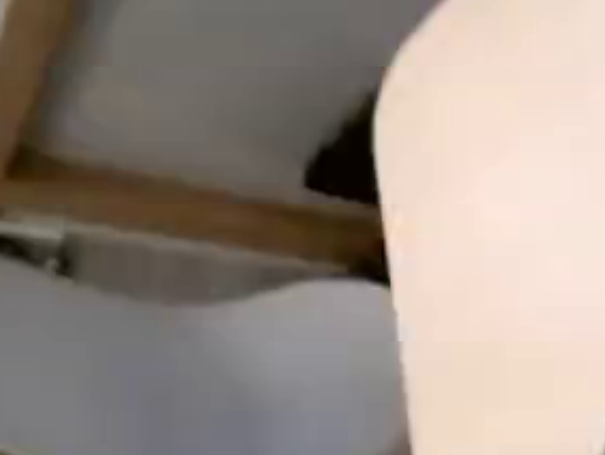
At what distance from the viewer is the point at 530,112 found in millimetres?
301

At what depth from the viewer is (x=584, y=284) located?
267 mm

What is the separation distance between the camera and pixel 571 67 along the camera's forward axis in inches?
11.41

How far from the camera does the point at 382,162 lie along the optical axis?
0.371m

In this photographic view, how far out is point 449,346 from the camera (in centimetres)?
31.7

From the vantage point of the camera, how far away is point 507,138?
309mm

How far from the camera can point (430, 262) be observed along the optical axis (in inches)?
13.16

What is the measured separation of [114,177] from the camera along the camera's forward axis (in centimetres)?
79.0

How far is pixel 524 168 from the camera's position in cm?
29.8
